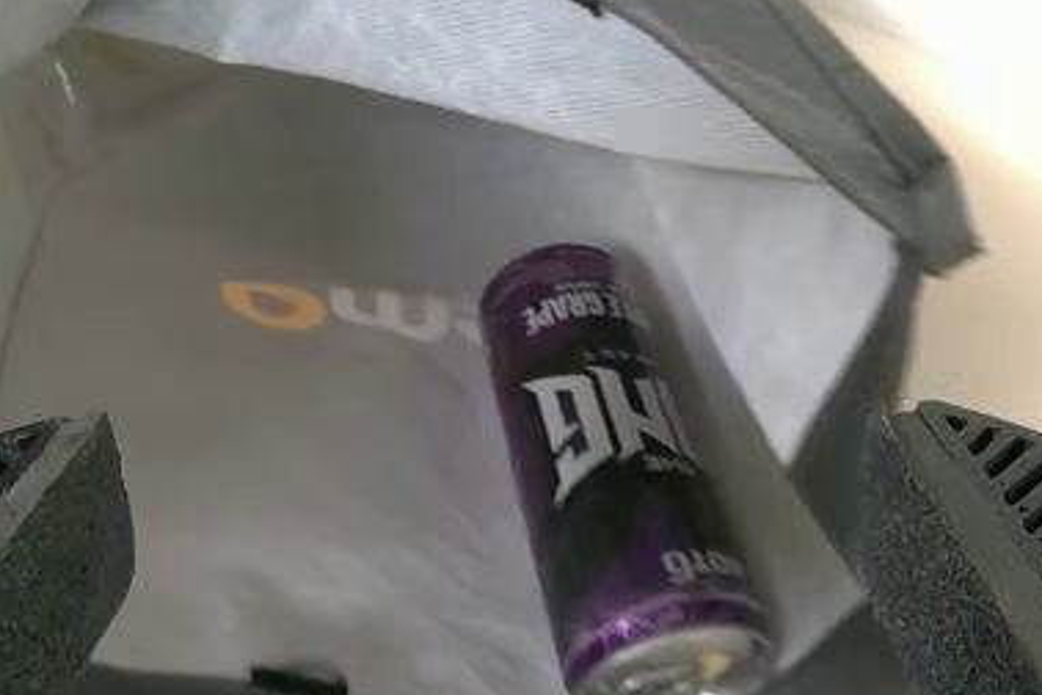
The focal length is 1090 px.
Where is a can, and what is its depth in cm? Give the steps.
Location: (621, 472)
Edges: (528, 529), (694, 455)
Apparent size = √((694 - 528)² + (529 - 455)²) = 182 px
Physical size ≈ 5.2 cm
Depth = focal length × physical size / apparent size = 1090 × 5.2 / 182 = 31.1 cm
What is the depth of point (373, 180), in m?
0.450
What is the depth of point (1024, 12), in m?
0.413
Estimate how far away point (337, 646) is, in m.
0.289
